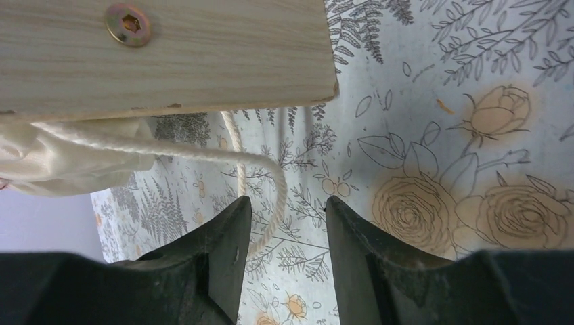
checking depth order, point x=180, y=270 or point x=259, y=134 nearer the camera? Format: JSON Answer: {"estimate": "point x=180, y=270"}
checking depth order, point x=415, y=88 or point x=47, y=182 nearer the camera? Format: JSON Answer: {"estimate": "point x=415, y=88"}
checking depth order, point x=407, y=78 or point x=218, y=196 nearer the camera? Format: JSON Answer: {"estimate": "point x=407, y=78"}
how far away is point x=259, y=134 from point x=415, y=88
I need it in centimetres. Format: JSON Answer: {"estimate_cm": 10.8}
